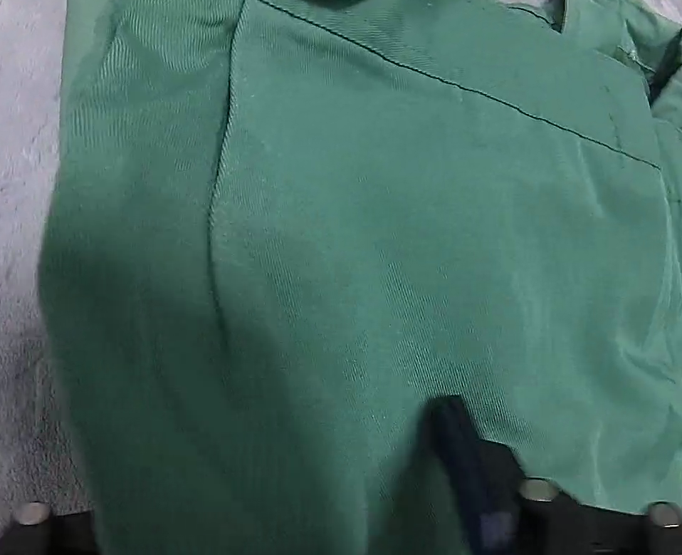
How far into the scene is the point at (300, 400), counting from the camera? No need to be exact. Write numbers in words.
=> nine centimetres
Say the depth of the point at (321, 263). No need to be exact. Write numbers in words.
=> nine centimetres
Please tell me the depth of the point at (262, 326) as seen from the camera. No need to be exact. Write numbers in words.
=> nine centimetres
What depth would a depth sensor at the camera report for the point at (144, 442)? No need to be exact. Write numbers in words.
=> eight centimetres
Estimate how far from the lens the point at (638, 462) is. No need to be exact. Write numbers in words.
=> fourteen centimetres
please estimate depth for the point at (147, 172)
No need to be exact. Write numbers in words.
=> eight centimetres
What's the z-distance of the point at (25, 301) from the camera? No need to be exact. Write numbers in words.
=> nine centimetres
